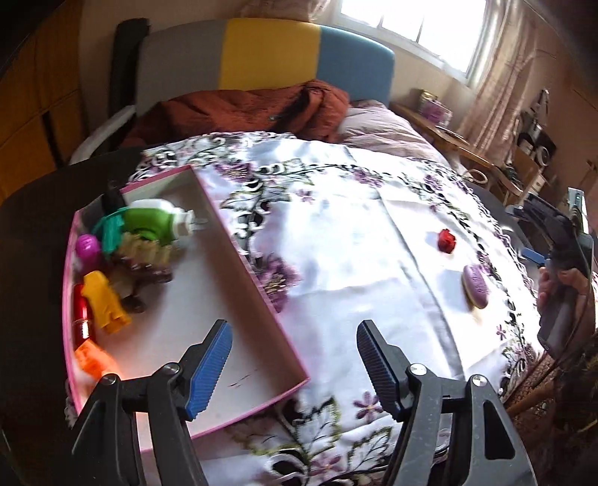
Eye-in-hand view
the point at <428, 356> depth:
196 millimeters
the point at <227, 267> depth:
220 millimeters
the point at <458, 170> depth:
913 millimeters
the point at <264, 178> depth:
328 millimeters
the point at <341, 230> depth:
286 millimeters
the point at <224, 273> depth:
217 millimeters
